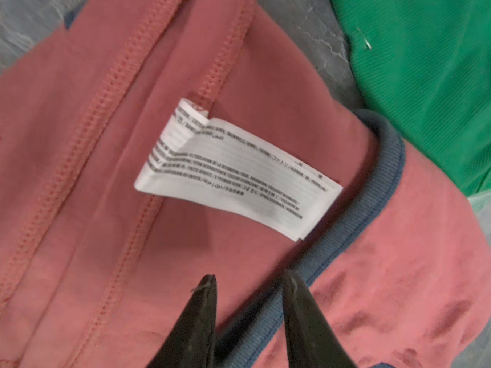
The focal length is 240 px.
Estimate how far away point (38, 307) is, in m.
0.089
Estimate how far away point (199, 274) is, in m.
0.103
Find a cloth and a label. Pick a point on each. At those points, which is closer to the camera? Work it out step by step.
Cloth: at (472, 32), depth ≈ 14.3 cm
Label: at (211, 165), depth ≈ 9.1 cm
Depths: 9.1 < 14.3
Answer: label
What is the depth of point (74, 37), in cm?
8.2
